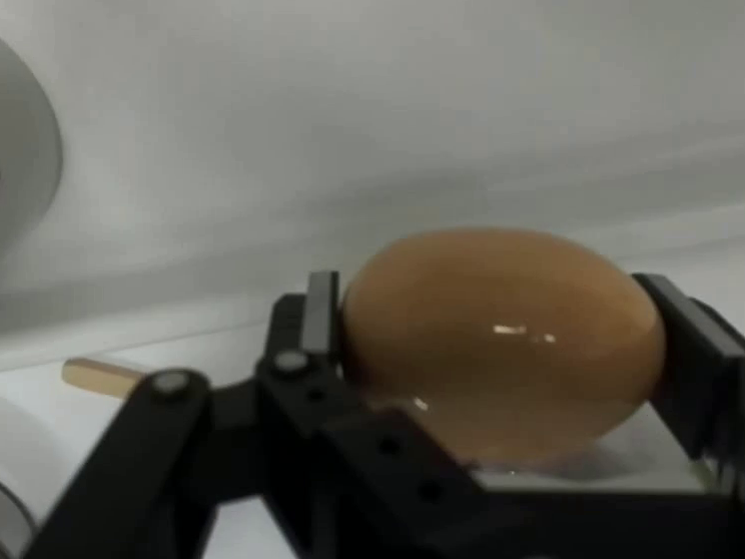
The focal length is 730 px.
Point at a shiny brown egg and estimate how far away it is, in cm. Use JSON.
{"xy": [506, 332], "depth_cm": 13.5}
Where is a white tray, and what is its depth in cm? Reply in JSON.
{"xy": [644, 61], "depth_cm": 20.9}
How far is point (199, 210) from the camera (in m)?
0.24
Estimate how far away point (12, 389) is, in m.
0.27
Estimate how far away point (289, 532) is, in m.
0.12
